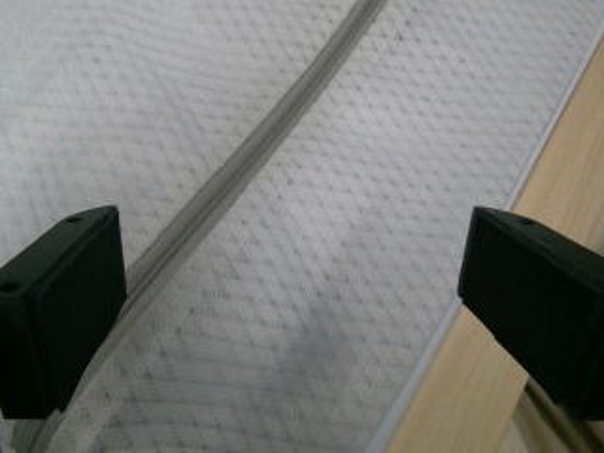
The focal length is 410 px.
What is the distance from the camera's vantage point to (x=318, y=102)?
0.533 feet

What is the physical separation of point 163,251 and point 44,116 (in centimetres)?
6.7

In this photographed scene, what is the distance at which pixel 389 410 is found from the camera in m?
0.14

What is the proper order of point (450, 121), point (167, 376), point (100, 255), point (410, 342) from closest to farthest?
point (100, 255) → point (167, 376) → point (410, 342) → point (450, 121)

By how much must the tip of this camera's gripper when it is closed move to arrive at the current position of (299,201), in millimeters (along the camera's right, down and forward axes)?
(-1, -11, 35)

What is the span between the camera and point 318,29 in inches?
6.63

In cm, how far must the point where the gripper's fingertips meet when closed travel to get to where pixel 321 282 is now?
3.4

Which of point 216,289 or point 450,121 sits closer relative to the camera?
point 216,289

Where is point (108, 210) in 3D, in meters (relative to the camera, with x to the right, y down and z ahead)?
(-0.044, -0.004, 0.090)

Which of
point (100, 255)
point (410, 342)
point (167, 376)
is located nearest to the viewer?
point (100, 255)

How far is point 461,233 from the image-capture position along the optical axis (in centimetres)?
15.8

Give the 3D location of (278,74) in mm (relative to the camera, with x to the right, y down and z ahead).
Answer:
(-10, -59, 159)

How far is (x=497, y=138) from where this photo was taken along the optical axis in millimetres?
171

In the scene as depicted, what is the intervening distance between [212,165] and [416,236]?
7.8cm

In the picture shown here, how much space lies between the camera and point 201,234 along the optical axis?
13.7 cm

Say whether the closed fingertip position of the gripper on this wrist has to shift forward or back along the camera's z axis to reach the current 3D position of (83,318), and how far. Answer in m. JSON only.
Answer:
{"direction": "back", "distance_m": 0.036}

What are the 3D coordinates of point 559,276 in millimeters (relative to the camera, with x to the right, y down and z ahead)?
(45, 9, 76)

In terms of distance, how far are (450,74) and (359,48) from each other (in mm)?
40

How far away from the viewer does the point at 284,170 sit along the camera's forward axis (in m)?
0.15

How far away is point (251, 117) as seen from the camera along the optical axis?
15.2 cm

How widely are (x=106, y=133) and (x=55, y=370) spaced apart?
0.10 metres

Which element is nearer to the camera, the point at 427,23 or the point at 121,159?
the point at 121,159

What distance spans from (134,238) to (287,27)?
0.10 m

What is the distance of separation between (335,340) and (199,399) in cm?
4.7

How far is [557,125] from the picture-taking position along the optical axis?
20.3 cm

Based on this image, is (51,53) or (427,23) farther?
(427,23)

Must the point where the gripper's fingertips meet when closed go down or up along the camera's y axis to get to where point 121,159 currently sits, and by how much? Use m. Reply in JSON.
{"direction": "up", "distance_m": 0.026}
